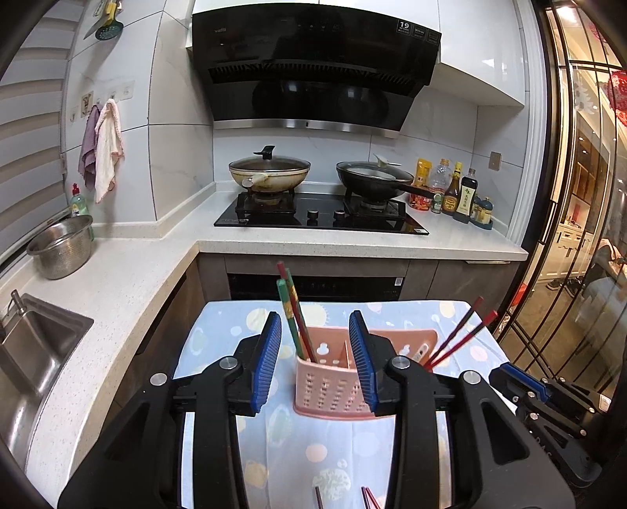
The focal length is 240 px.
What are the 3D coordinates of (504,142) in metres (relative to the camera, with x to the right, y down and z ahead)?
(0.963, -0.565, 0.839)

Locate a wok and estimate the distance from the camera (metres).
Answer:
(269, 174), 0.772 metres

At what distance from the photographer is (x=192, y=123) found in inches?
30.62

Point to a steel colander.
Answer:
(63, 246)

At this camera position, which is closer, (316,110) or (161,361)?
(161,361)

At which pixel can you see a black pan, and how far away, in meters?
(376, 178), 0.810 meters

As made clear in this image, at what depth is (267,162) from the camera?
2.723 ft

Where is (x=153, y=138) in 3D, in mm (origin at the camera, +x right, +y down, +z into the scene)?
(-474, -340, 532)

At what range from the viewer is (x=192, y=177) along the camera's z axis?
0.87 metres

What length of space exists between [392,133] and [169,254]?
3.502 ft

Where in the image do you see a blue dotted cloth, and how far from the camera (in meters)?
[220, 345], 0.407 meters

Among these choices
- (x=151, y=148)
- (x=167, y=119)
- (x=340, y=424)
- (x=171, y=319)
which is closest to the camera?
(x=340, y=424)

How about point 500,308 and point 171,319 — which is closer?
point 171,319

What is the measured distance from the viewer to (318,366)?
23.8 cm

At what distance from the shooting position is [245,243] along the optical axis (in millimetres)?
673

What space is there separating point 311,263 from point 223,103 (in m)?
0.81

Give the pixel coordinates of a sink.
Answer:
(31, 352)

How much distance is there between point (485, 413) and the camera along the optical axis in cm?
4.6

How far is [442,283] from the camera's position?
810mm

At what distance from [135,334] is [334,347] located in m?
0.36

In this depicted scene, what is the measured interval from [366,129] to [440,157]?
0.48m

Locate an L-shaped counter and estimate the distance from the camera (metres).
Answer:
[353, 242], 0.706 metres

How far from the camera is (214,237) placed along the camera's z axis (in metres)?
0.68
